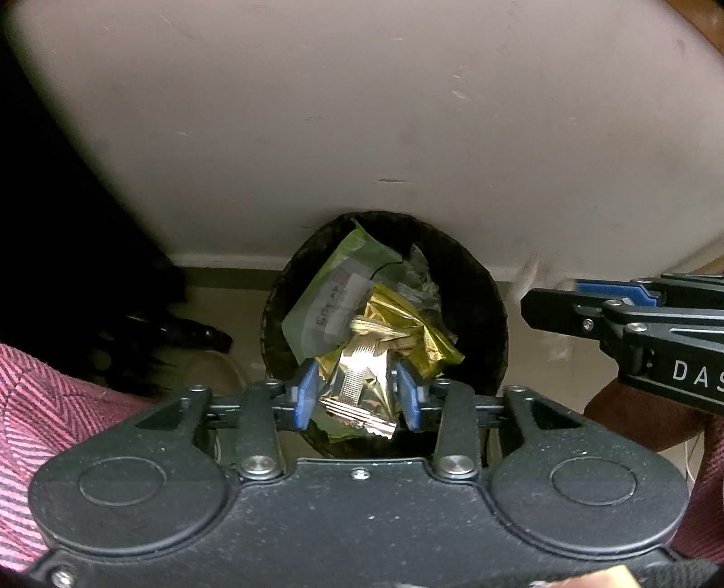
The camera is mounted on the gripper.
What's farther from the viewpoint: the point at (635, 146) or the point at (173, 256)?

the point at (173, 256)

The point at (283, 303) is how far from the camera? I need it in inches.

~14.7 inches

Camera-to-point at (165, 42) range? I need it in inches.

~7.0 inches

How far into the scene is the point at (121, 129), counting from the camera? I need it in inches.

~10.0 inches

From where this photo was taken, how far away is the point at (352, 58)? I need it in inches.

~8.5 inches

I'd like the distance from the camera to the point at (264, 201). I need it in inches.

~15.1 inches

